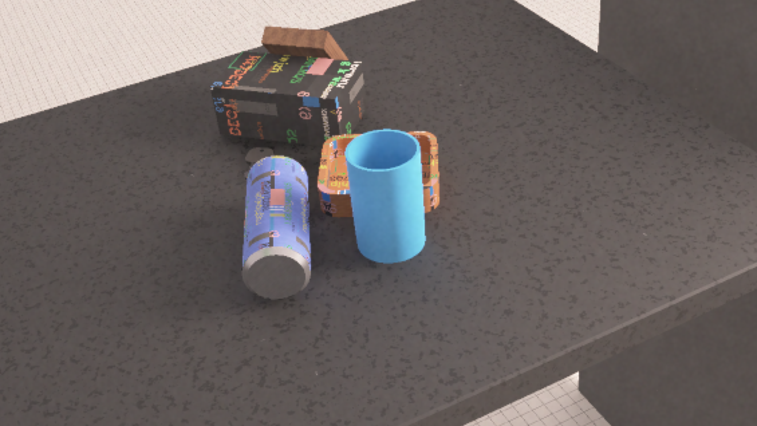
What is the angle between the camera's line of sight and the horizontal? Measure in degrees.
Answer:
37°.
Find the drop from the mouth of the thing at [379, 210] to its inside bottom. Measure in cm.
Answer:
8.9 cm.
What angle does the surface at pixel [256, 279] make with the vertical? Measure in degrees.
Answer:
0°.
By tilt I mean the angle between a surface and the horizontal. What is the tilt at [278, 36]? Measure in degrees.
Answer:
39°.
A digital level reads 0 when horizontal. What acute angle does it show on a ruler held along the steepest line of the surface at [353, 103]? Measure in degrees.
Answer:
90°.
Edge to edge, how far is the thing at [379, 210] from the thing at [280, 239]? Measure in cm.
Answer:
3.7 cm.
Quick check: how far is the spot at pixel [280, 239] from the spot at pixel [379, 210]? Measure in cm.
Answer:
8.0 cm.
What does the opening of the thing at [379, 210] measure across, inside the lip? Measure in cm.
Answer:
5.4 cm.
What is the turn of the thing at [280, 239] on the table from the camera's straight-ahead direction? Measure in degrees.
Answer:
1°.
